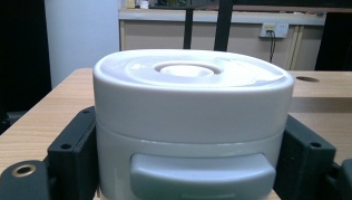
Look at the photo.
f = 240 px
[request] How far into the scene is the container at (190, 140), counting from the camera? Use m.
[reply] 0.062 m.
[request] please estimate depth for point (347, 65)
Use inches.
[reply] 60.2 in.
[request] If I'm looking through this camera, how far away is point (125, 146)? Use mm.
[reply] 65 mm.
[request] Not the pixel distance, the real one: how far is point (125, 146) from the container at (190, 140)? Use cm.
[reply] 1.8 cm.
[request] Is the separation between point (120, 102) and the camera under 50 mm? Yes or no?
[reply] No.
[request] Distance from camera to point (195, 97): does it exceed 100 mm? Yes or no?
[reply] No.
